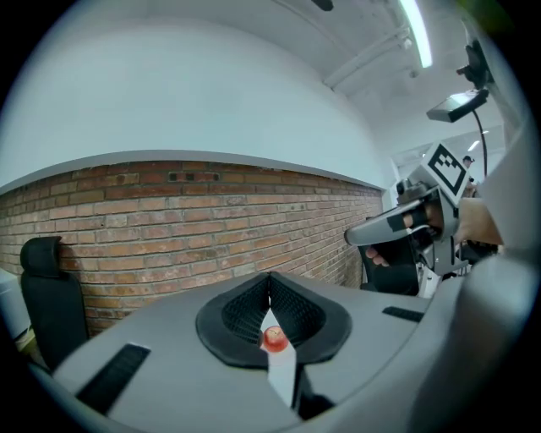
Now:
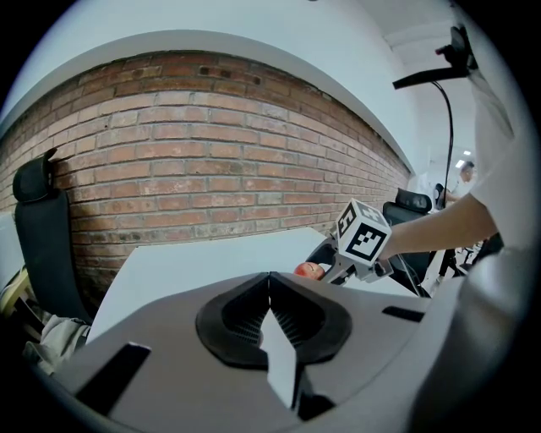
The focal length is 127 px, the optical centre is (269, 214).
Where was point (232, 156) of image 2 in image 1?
[206, 244]
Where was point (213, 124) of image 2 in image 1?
[187, 223]
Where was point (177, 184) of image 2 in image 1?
[166, 273]
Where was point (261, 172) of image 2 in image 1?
[232, 251]
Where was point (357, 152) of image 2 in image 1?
[317, 203]
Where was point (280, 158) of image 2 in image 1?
[246, 236]
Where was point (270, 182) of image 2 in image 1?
[242, 257]
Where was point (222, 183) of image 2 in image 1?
[202, 267]
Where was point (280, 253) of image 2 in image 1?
hidden
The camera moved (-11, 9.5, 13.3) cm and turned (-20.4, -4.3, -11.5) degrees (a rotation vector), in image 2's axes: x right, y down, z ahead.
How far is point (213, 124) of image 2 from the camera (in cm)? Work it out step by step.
In image 1: (187, 223)
Lens distortion: too large to triangulate
Depth by eye ~ 35.5 cm
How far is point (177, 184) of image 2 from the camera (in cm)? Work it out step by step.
In image 1: (166, 273)
Lens distortion: too large to triangulate
Depth by eye ~ 36.8 cm
